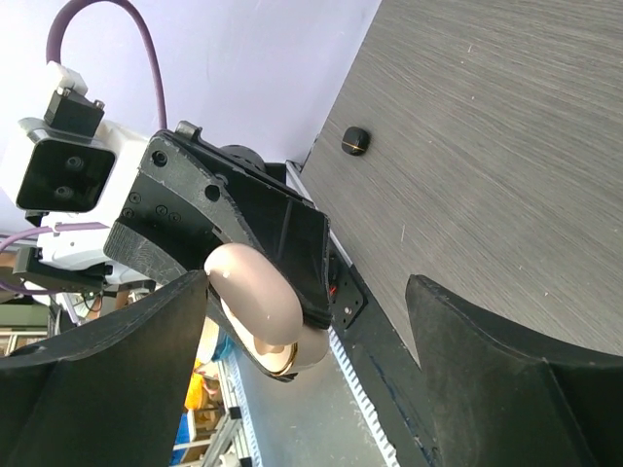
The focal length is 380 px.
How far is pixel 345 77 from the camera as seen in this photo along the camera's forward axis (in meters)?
0.750

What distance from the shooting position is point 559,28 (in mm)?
372

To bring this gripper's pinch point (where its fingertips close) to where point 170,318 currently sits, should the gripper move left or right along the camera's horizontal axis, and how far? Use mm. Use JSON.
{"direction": "left", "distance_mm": 37}

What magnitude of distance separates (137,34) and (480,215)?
1.857 feet

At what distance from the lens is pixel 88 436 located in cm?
7.0

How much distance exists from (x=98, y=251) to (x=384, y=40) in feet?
1.690

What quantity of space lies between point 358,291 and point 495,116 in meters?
0.294

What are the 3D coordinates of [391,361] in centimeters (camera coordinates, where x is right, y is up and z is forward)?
(10.4, -16.9, 50.0)

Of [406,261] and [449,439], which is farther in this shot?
[406,261]

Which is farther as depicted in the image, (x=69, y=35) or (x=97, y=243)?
(x=69, y=35)

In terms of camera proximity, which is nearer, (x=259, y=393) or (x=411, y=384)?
(x=411, y=384)

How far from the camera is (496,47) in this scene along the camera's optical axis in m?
0.429

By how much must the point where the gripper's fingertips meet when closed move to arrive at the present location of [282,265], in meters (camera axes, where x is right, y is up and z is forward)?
(-0.010, 0.004, 0.016)

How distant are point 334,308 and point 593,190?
38.7 centimetres

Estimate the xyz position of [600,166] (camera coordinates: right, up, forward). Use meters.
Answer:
(0.249, 0.057, 0.326)

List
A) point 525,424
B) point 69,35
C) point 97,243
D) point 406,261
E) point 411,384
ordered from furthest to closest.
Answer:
point 69,35 > point 406,261 > point 411,384 > point 97,243 > point 525,424

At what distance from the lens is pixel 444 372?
10.2 centimetres

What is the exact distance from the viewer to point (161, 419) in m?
0.100

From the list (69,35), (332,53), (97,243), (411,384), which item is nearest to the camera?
(97,243)

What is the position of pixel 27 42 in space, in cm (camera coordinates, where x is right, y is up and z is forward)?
(-41.2, 27.6, 54.5)

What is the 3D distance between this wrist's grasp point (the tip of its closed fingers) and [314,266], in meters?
0.032

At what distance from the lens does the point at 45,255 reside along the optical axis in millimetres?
404

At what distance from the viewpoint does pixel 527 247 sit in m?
0.371

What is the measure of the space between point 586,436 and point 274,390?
0.763 meters

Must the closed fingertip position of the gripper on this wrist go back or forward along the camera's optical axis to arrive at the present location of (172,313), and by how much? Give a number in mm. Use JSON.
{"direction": "back", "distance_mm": 42}

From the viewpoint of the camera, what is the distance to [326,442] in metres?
0.592

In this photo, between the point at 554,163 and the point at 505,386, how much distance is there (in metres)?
0.360
